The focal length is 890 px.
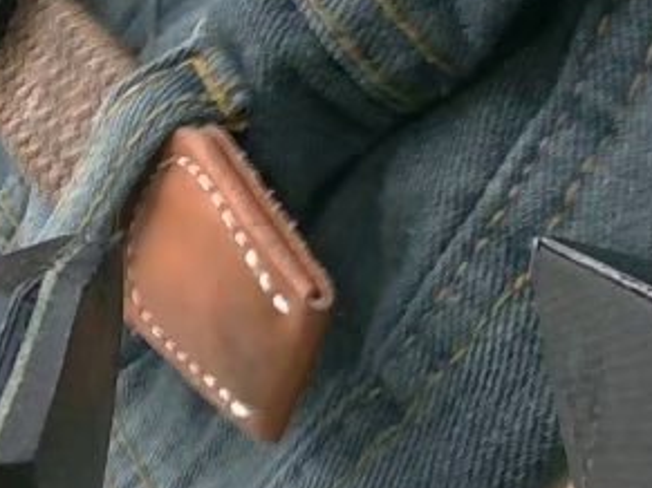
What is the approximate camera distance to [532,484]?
10.2 centimetres

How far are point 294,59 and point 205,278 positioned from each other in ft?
0.111

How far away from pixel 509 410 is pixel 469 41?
0.160 feet

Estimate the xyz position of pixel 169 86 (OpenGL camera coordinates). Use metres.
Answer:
(-0.023, 0.023, -0.130)

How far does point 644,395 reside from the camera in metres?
0.086

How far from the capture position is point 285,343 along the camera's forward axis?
114 millimetres

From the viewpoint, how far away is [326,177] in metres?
0.140

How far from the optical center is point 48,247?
0.113m

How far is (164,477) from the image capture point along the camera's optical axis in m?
0.146

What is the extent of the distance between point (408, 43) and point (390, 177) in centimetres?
2.0

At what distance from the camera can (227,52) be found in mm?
130

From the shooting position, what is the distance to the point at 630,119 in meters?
0.109

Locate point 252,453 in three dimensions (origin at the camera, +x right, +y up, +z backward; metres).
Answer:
(-0.012, -0.032, -0.135)

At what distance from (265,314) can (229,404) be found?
16 millimetres

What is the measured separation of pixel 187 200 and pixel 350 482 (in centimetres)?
4.6

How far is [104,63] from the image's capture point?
155mm

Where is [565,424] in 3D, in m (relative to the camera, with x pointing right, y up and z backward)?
(0.030, -0.023, -0.115)

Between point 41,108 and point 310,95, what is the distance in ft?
0.196
